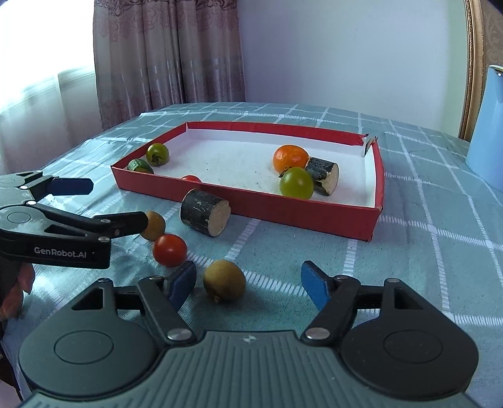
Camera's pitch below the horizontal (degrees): 35
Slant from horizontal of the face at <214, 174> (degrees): 1
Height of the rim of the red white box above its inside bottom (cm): 3.2
